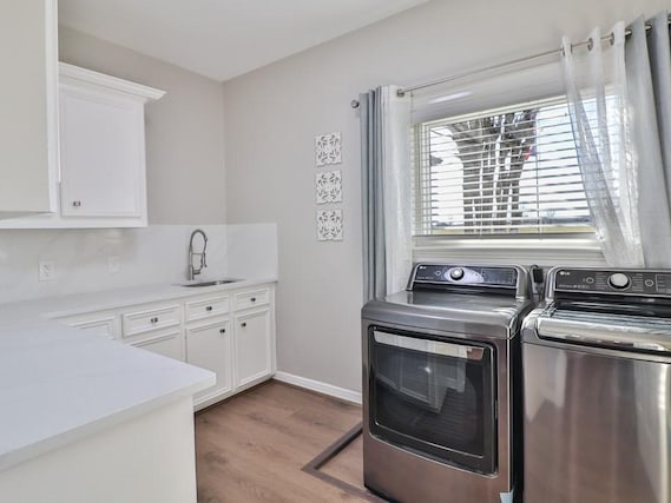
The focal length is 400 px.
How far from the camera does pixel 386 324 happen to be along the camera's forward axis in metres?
1.86

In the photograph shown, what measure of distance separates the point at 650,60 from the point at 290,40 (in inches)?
84.9

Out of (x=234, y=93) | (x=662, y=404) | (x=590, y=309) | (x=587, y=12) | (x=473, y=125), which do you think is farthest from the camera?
(x=234, y=93)

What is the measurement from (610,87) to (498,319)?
122 cm

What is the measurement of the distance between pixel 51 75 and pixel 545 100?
223 cm

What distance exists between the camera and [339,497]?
1.90 meters

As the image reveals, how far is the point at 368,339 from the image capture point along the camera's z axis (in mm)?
1931

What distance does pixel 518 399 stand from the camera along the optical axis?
1641 millimetres

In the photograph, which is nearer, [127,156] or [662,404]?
[662,404]

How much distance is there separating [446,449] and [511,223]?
49.5 inches

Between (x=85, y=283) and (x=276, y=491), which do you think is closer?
(x=276, y=491)

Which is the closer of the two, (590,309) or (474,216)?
(590,309)

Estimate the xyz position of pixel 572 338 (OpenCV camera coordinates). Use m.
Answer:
(0.84, 0.31, 1.45)

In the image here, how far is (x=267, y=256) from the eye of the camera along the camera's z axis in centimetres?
338

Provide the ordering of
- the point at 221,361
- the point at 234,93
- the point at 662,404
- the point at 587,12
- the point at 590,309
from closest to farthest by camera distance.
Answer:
the point at 662,404
the point at 590,309
the point at 587,12
the point at 221,361
the point at 234,93

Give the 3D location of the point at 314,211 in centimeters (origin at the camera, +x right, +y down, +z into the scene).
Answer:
(-17, -31, 307)

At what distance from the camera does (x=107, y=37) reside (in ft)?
8.99

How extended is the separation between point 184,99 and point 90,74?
104 centimetres

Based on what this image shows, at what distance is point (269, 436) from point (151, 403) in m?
1.77

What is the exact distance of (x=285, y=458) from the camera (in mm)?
2209

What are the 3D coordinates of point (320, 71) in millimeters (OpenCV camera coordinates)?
(-118, -1354, 2994)

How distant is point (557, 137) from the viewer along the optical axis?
214 cm

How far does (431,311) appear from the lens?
1.74 meters
